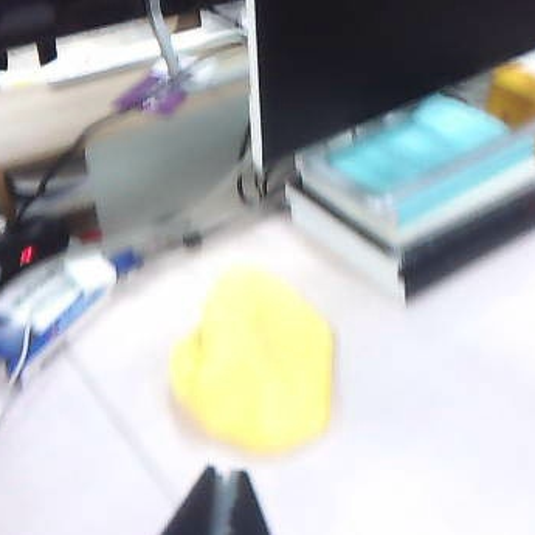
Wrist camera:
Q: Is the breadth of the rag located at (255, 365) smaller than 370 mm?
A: yes
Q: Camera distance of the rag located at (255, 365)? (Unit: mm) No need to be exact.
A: about 654 mm
